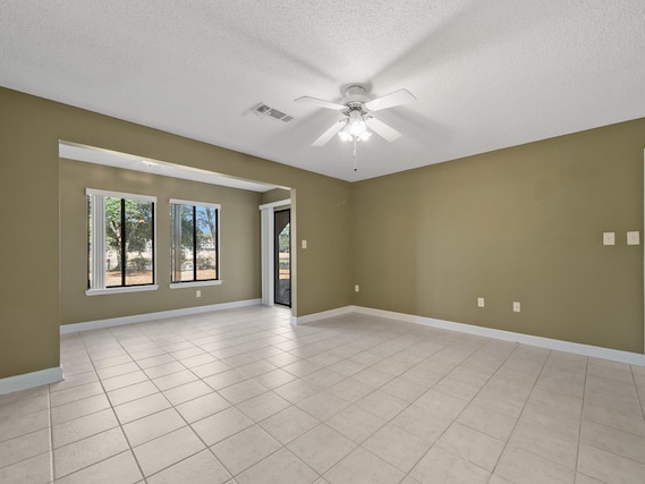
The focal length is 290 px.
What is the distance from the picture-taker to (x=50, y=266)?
9.30 ft

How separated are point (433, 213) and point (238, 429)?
3851 mm

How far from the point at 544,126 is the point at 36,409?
538 centimetres

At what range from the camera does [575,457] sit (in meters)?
1.62

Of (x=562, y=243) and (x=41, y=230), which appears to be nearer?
(x=41, y=230)

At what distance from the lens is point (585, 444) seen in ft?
5.63

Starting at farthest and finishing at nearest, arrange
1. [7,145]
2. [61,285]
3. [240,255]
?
[240,255], [61,285], [7,145]

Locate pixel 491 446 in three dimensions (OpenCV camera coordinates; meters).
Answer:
(1.06, 1.27, 1.75)

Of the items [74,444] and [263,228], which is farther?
[263,228]

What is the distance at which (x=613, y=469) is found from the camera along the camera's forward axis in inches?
59.6

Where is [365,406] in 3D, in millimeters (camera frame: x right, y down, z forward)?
(347, 1287, 2252)

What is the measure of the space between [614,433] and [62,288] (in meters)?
6.47

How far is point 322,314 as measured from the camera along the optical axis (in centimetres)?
520

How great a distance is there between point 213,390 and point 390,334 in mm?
2454

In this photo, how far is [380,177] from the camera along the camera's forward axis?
531cm

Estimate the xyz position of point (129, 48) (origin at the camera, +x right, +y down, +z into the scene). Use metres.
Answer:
(-1.30, -1.31, 2.04)

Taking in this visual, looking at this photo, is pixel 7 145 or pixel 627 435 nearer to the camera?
pixel 627 435

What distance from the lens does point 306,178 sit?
502 cm

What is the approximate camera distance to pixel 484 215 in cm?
398

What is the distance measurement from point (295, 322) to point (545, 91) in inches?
168

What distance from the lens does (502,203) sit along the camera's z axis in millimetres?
3810

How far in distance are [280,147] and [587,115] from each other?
3432 millimetres

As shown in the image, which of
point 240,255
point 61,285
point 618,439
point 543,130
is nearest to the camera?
point 618,439
